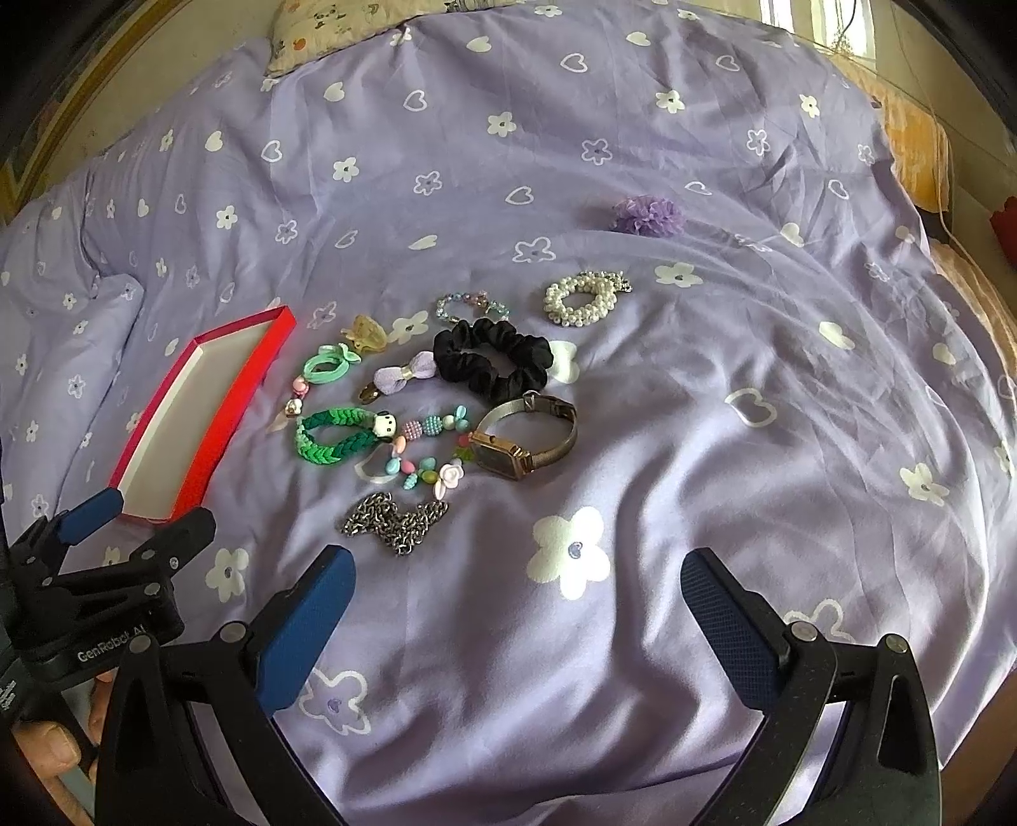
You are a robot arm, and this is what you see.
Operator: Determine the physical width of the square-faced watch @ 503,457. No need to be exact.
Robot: 7 centimeters
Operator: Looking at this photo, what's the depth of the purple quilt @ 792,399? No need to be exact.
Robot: 21 centimeters
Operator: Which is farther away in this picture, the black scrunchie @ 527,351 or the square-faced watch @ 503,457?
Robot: the black scrunchie
